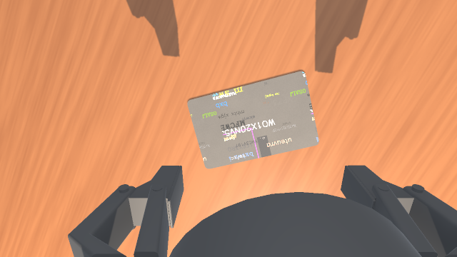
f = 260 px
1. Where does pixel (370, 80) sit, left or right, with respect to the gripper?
Confirmed: right.
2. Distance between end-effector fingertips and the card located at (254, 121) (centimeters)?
Distance is 5.7 centimeters.
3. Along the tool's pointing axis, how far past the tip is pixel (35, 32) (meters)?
Close to 0.082 meters.
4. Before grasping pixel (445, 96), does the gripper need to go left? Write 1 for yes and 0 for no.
0
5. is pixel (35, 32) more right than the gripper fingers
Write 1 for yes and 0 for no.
0
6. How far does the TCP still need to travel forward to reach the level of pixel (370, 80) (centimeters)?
I'd say 5.6 centimeters.
